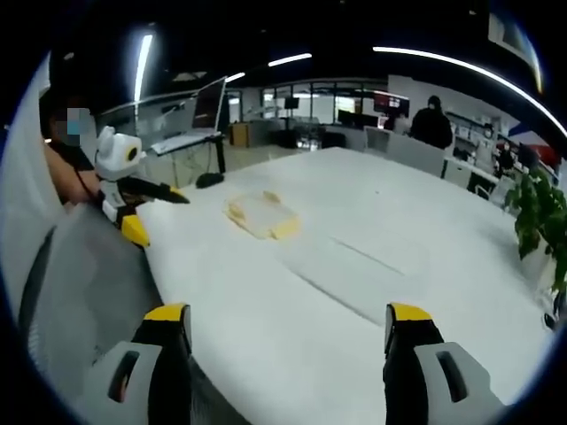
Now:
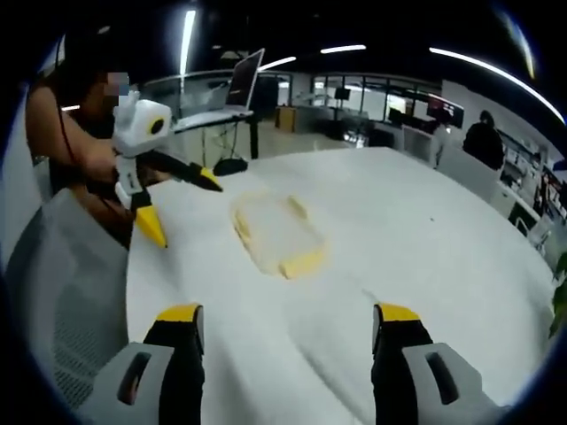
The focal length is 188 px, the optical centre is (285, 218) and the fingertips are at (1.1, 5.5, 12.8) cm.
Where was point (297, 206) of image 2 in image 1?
[271, 196]
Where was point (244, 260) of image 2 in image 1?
[242, 234]
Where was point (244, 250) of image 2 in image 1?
[239, 229]
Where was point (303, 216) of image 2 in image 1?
[277, 201]
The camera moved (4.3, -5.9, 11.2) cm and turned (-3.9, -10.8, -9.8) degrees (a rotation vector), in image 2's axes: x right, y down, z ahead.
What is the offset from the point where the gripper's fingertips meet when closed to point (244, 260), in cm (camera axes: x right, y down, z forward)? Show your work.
Same point in image 1: (242, 234)
Lens distortion: small
Without the rotation = (242, 234) rotated by (3.9, 10.8, 9.8) degrees = (277, 217)
Parallax in y = 217 - 260 = -43 px
Pixels from centre = 217 - 218 = -1 px
Depth = (focal length × move down - pixels from centre × move ahead) / parallax = (188 × (-5.9) - (-1) × 11.2) / (-43) = (-1109.2 - (-11.2)) / (-43) = -1098 / (-43) = 25.5 cm
Right of the camera ≈ -5.8 cm
Down from the camera ≈ 6.0 cm
From the fingertips = (right, down, depth) - fingertips = (-5.8, 6.0, 25.5) - (1.1, 5.5, 12.8) = (-6.9, 0.5, 12.7) cm
Between the fingers? no
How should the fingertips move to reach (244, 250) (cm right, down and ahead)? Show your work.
Same point in image 1: (239, 229)
Lens distortion: small
Without the rotation = (239, 229) rotated by (3.9, 10.8, 9.8) degrees = (275, 211)
Parallax in y = 211 - 250 = -39 px
Pixels from centre = 211 - 218 = -7 px
Depth = (focal length × move down - pixels from centre × move ahead) / parallax = (188 × (-5.9) - (-7) × 11.2) / (-39) = (-1109.2 - (-78.4)) / (-39) = -1030.8 / (-39) = 26.4 cm
Right of the camera ≈ -6.0 cm
Down from the camera ≈ 4.6 cm
From the fingertips = (right, down, depth) - fingertips = (-6.0, 4.6, 26.4) - (1.1, 5.5, 12.8) = (-7.1, -0.9, 13.6) cm
Between the fingers? no
